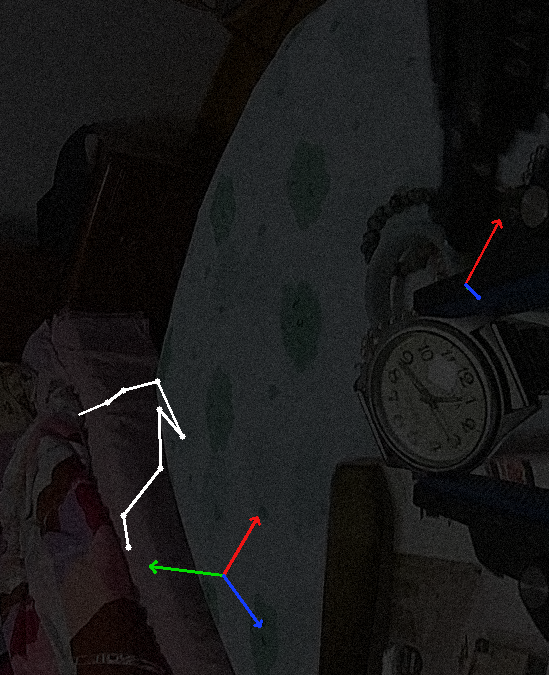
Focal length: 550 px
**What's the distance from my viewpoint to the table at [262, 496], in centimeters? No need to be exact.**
41 cm

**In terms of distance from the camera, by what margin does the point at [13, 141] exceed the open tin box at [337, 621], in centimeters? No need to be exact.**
144 cm

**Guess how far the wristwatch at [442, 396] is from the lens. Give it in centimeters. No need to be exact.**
11 cm

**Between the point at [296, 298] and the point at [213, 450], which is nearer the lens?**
the point at [296, 298]

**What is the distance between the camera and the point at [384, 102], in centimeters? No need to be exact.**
35 cm

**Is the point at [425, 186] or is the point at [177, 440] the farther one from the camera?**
the point at [177, 440]

